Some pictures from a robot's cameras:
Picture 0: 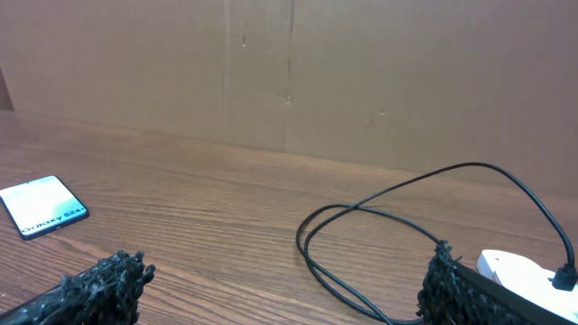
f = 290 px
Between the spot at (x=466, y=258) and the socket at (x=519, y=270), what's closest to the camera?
The socket at (x=519, y=270).
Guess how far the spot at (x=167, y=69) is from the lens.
66.7 centimetres.
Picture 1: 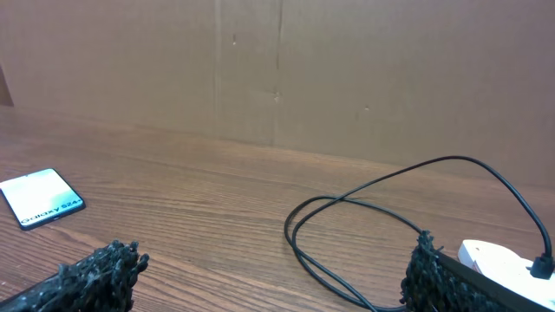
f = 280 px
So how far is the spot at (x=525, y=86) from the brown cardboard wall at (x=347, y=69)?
30.9 centimetres.
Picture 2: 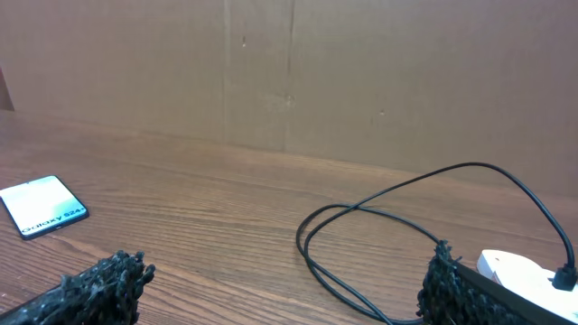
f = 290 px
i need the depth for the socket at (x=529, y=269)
32.7 centimetres.
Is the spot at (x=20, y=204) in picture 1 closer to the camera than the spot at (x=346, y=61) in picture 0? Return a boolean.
True
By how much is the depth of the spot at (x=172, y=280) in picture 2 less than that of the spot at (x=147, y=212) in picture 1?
9.3 centimetres.
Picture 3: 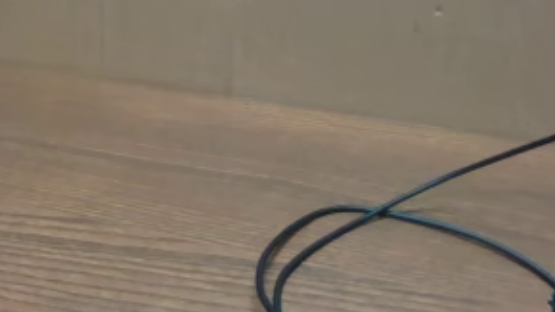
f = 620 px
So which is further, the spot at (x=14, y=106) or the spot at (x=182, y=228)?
The spot at (x=14, y=106).
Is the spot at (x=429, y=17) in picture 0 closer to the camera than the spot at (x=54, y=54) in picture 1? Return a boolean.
True
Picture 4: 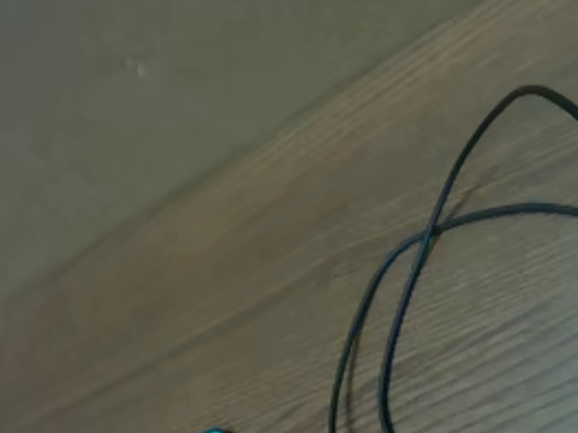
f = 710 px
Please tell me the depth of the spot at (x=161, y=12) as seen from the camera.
56.0 centimetres.
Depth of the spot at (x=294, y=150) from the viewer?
62.9 centimetres.
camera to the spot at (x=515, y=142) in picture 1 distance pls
52.8 centimetres.
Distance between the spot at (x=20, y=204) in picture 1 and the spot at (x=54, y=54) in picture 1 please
52.6 centimetres.
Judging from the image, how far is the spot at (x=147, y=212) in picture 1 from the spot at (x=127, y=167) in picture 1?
16.5 centimetres.
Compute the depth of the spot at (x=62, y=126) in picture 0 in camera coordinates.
74.6 centimetres.
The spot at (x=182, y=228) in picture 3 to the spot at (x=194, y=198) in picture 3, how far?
4.1 centimetres.
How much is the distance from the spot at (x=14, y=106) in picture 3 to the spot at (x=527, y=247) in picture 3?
47.1 centimetres.
